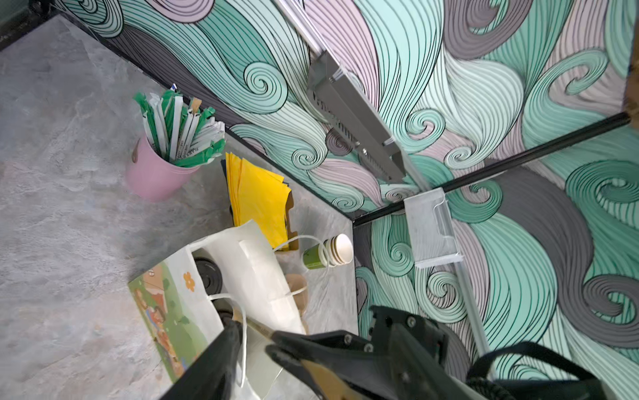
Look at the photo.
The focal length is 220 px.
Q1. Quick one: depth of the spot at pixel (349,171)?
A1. Around 93.6 cm

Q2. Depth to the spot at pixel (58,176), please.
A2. Around 40.5 cm

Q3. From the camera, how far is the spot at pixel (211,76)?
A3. Around 63.5 cm

